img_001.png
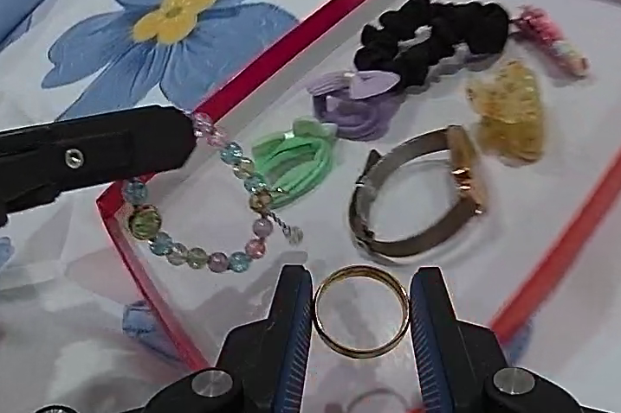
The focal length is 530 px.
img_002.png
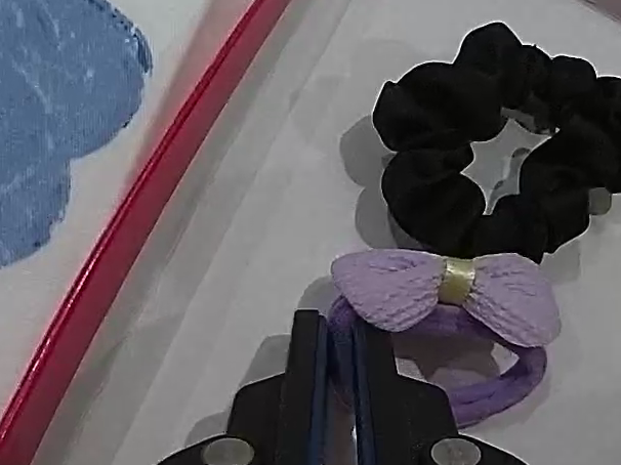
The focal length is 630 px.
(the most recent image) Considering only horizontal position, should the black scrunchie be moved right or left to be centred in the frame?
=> left
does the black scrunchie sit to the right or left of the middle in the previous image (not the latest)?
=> right
